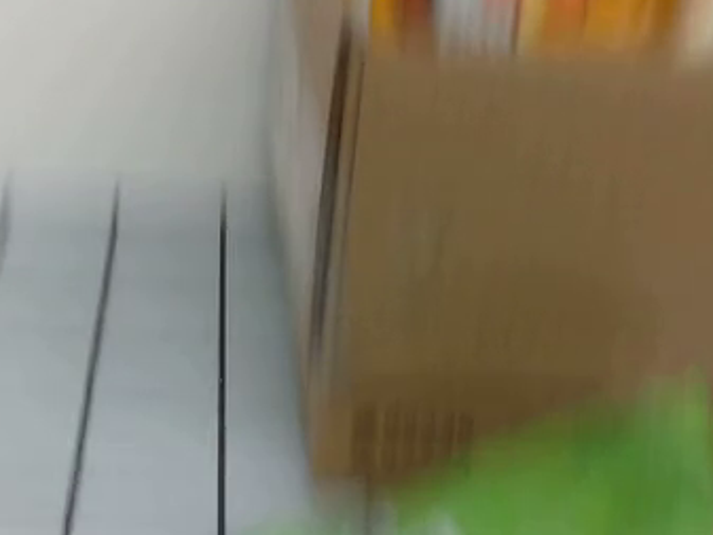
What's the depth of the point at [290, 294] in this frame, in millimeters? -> 510mm
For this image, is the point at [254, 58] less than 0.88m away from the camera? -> Yes
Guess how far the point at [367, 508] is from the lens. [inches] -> 16in
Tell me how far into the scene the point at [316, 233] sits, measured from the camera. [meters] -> 0.41m
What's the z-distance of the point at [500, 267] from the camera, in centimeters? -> 38cm
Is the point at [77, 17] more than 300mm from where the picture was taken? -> Yes
